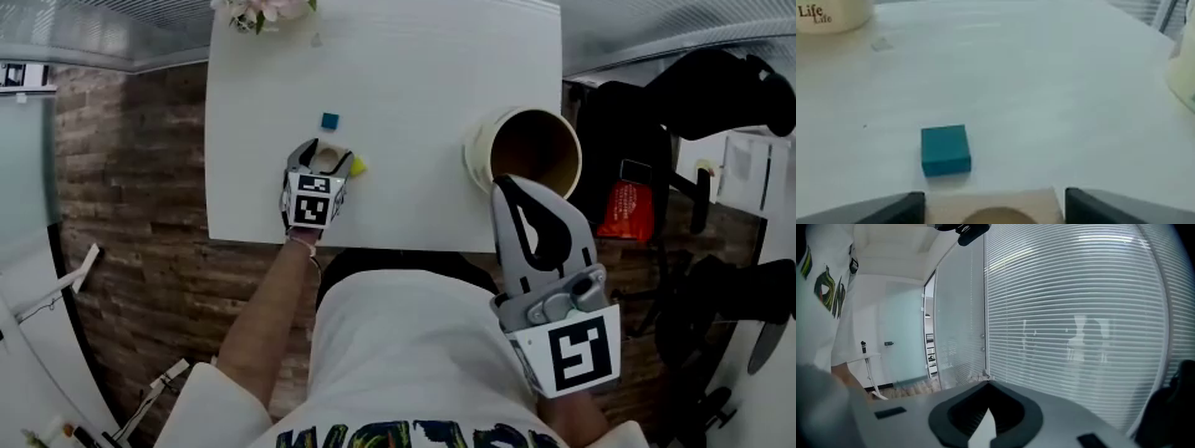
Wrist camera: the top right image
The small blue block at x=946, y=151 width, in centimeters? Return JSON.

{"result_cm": 3.0}

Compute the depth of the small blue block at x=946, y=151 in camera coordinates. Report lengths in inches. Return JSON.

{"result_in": 5.3}

